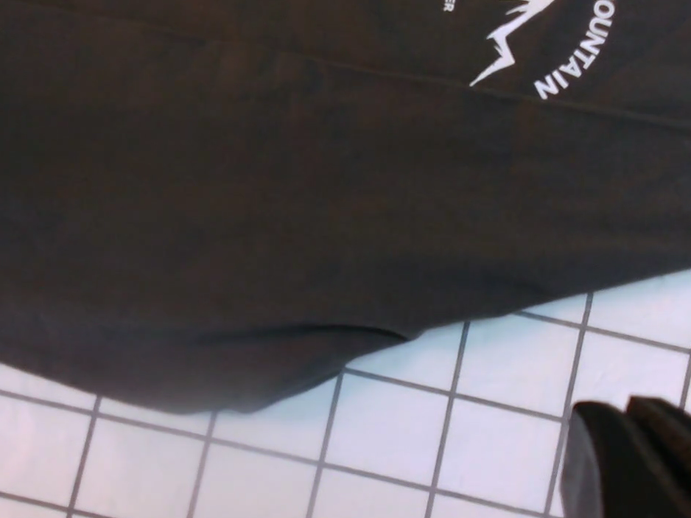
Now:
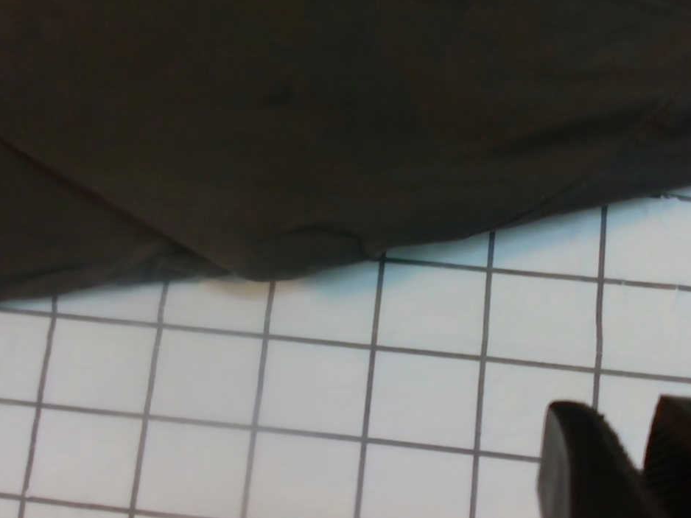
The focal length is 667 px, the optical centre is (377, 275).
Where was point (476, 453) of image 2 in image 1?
[453, 394]
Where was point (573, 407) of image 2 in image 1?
on the gripper
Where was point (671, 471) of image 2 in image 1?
on the gripper
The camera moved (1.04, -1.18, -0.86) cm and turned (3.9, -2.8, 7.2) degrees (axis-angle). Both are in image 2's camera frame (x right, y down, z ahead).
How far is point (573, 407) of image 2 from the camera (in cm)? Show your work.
Match in image 1: it moves with the camera, so can't triangulate
Estimated depth ~ 10.6 cm
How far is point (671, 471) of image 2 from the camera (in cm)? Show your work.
Match in image 1: it moves with the camera, so can't triangulate
Estimated depth ~ 9.8 cm
